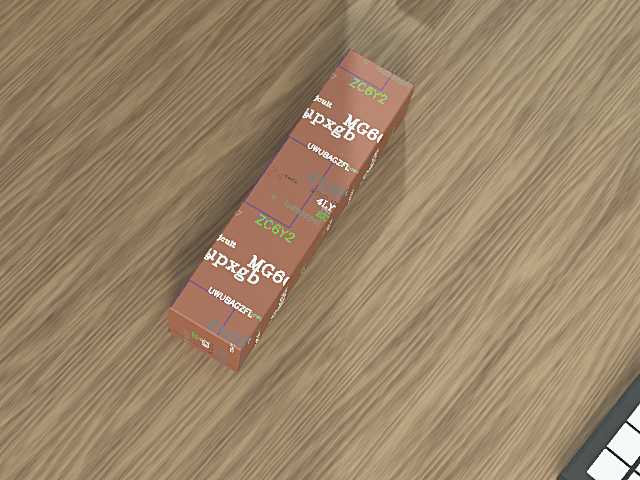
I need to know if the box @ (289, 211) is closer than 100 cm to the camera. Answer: Yes
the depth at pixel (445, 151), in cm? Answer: Around 80.3 cm
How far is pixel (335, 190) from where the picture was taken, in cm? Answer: Around 74.2 cm
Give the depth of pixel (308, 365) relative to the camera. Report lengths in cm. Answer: Around 74.0 cm
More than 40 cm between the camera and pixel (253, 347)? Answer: Yes
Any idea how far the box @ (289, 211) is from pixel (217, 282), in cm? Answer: Around 5.7 cm
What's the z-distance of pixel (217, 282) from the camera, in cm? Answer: Around 71.3 cm
